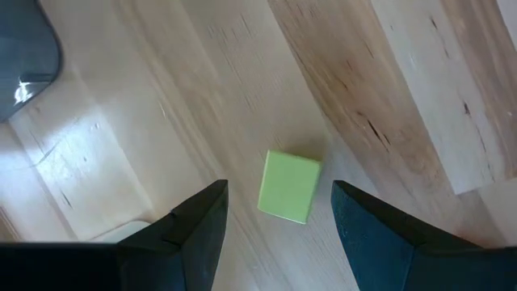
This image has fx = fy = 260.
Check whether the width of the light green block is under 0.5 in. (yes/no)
No.
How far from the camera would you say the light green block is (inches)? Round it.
6 in.
